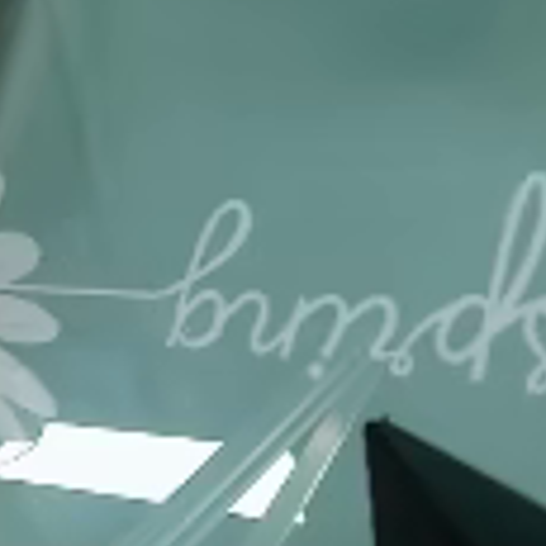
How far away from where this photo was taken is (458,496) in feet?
0.537

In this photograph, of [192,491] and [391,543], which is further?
[192,491]

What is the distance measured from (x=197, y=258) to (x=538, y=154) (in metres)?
0.085

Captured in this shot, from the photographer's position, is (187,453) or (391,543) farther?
(187,453)

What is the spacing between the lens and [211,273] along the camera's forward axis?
10.24 inches

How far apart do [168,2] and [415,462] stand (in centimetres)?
11.7

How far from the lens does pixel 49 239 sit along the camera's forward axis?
0.915 feet

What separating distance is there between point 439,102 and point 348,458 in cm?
9.0

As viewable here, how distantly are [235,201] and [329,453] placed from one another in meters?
0.065

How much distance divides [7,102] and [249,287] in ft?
0.255

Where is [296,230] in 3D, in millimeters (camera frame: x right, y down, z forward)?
(5, -10, 245)

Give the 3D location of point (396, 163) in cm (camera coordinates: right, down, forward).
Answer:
(2.5, -2.3, 22.8)

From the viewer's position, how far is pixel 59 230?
0.276 m

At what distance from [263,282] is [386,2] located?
0.236 feet

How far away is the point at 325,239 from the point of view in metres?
0.242

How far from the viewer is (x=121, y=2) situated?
242 mm

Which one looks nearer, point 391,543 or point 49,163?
point 391,543

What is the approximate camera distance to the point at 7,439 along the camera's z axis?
0.311 m

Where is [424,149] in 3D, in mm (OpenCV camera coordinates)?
(30, -25, 224)

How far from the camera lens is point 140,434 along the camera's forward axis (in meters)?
0.289

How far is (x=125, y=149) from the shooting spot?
0.257m
